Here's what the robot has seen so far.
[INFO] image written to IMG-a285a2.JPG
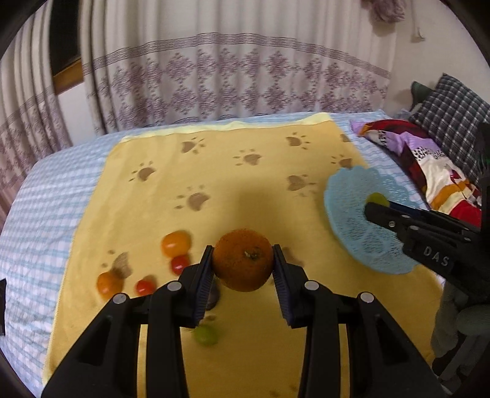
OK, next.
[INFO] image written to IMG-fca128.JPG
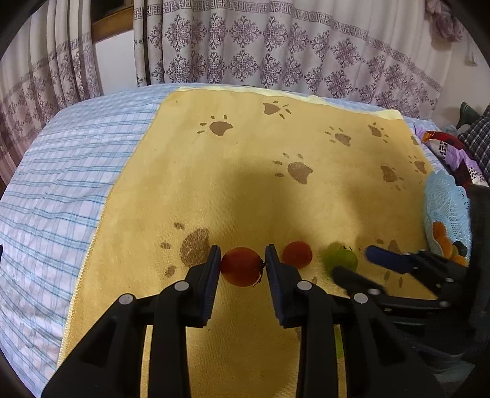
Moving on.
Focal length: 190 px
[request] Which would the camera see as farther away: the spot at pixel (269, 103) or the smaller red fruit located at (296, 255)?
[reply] spot at pixel (269, 103)
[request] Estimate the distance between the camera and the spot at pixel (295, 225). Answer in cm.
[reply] 20.3
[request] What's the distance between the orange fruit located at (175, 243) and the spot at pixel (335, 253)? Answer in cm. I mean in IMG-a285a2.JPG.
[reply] 23.3
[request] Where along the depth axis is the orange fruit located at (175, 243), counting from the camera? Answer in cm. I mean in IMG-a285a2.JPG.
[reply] 24.2
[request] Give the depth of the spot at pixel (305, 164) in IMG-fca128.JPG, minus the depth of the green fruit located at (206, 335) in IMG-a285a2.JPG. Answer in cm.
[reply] 9.6
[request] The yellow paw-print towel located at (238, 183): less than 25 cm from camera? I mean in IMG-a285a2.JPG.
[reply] nope
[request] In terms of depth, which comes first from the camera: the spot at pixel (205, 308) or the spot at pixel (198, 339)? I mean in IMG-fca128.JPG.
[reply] spot at pixel (205, 308)
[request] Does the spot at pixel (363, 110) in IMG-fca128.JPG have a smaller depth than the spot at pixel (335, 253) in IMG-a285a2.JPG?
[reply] nope
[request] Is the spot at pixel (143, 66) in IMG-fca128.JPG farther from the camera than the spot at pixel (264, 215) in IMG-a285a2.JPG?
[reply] yep
